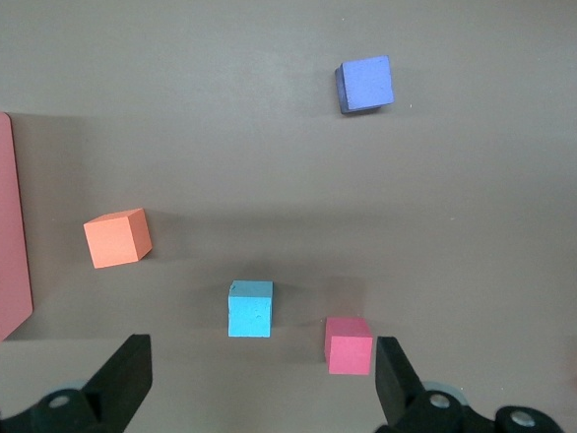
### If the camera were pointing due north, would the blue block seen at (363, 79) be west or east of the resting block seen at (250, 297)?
east

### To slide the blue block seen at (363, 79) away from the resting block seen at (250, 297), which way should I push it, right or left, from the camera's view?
right

